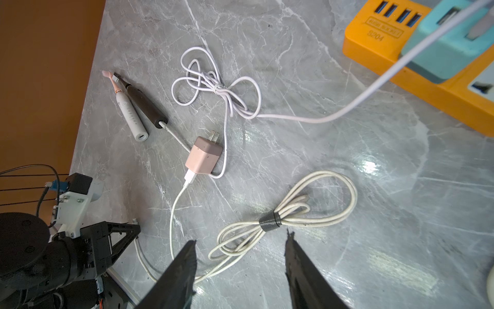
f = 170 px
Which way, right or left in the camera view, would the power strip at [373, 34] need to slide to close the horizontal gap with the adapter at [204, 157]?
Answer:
left
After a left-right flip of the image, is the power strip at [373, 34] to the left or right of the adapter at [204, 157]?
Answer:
left
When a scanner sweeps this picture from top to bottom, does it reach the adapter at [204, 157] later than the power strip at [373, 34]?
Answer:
yes
